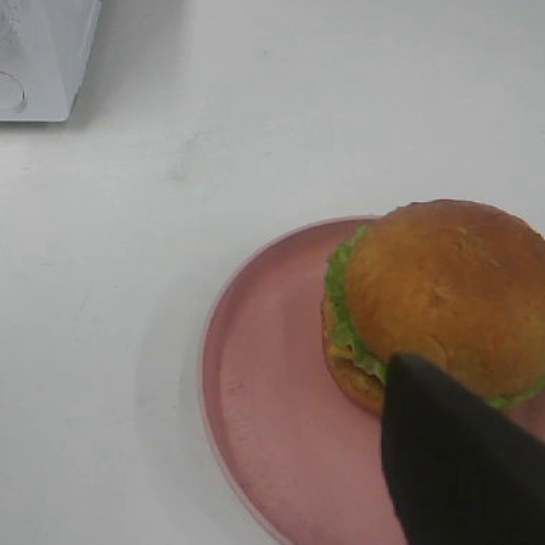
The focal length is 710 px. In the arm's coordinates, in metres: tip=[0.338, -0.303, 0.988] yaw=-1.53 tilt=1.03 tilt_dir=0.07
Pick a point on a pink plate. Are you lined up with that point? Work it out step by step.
Pink plate: at (277, 430)
Spot straight below the gripper: below the image
Gap right in the image ≈ 0.042 m
Gap up in the image ≈ 0.093 m
Image right, in the arm's axes = (cos(yaw), sin(yaw)) = (cos(-1.53), sin(-1.53)) = (0.041, -0.999)
Image up, in the arm's axes = (-sin(yaw), cos(yaw)) = (0.999, 0.041)
Move = gap right · image right + gap up · image up = 0.042 · (0.041, -0.999) + 0.093 · (0.999, 0.041) = (0.095, -0.038) m
Target = tip + move = (0.338, -0.303) + (0.095, -0.038) = (0.433, -0.341) m
Length of the move = √(0.095² + (-0.038)²) = 0.102 m
Lined up (within 0.02 m)? 0.102 ≥ 0.02, so no
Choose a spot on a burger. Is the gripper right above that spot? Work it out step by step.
Burger: at (456, 294)
Spot straight below the gripper: below the image
Gap right in the image ≈ 0.115 m
Gap up in the image ≈ 0.116 m
Image right, in the arm's axes = (cos(yaw), sin(yaw)) = (cos(-1.53), sin(-1.53)) = (0.041, -0.999)
Image up, in the arm's axes = (-sin(yaw), cos(yaw)) = (0.999, 0.041)
Move = gap right · image right + gap up · image up = 0.115 · (0.041, -0.999) + 0.116 · (0.999, 0.041) = (0.121, -0.110) m
Target = tip + move = (0.338, -0.303) + (0.121, -0.110) = (0.459, -0.413) m
Length of the move = √(0.121² + (-0.110)²) = 0.164 m
Lined up (within 0.02 m)? 0.164 ≥ 0.02, so no
